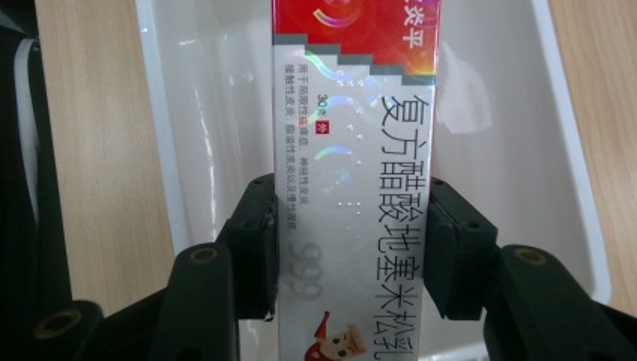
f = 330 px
<question>Give me the range from the camera to the long red-and-silver cardboard carton located at x=353, y=172. (in meters) A rough figure will do. Just the number.</question>
<answer>0.08</answer>
<question>Range to the spot at x=289, y=333 in meters? A rough figure will do. Just the number.</question>
<answer>0.09</answer>
<question>Can you tell how far the spot at x=362, y=158 is from the camera in meters? A rough figure will do. Just the number.</question>
<answer>0.08</answer>
<question>Give an estimate of the distance between the long red-and-silver cardboard carton located at x=353, y=172 and the spot at x=627, y=136. (in meters) A rough figure will do. Just the number.</question>
<answer>0.34</answer>
<question>Need depth of the spot at x=627, y=136 from the camera. (in meters) A rough figure will do. Just the number.</question>
<answer>0.29</answer>
<question>How far is the spot at x=90, y=98 from where the picture was taken in meters? A rough figure will do. Just the number.</question>
<answer>0.26</answer>
